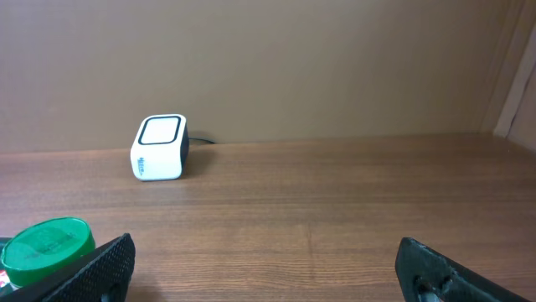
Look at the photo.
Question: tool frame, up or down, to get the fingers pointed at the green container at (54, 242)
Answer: down

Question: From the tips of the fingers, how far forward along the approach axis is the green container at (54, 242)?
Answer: 4.6 inches

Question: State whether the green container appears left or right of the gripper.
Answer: left

